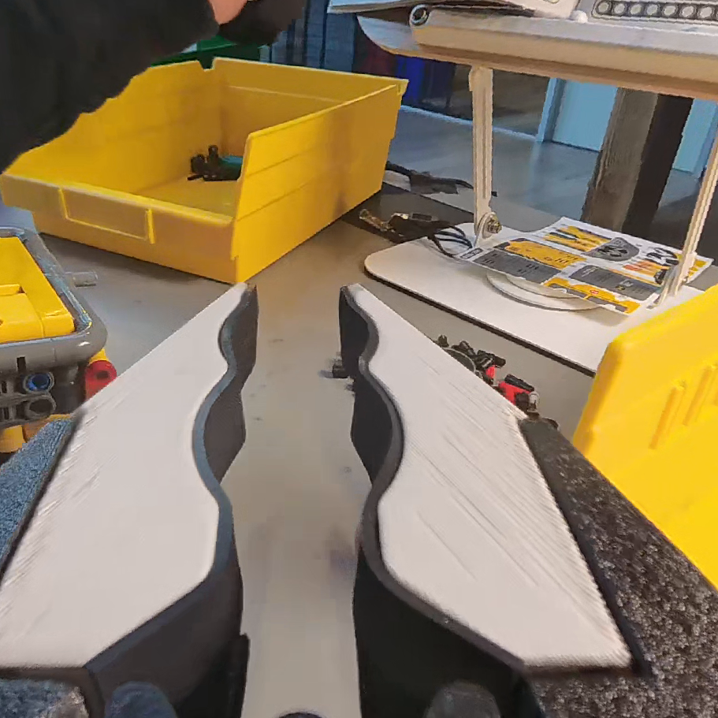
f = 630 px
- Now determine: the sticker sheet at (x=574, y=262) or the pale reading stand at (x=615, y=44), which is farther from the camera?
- The sticker sheet.
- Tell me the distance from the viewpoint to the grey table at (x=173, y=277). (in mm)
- 427 mm.
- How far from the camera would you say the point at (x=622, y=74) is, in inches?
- 13.4 in.
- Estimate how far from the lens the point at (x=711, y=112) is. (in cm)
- 340.4 cm.
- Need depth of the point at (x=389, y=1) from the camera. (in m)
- 0.387 m.
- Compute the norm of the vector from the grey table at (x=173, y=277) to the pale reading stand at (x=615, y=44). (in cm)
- 29.1 cm.
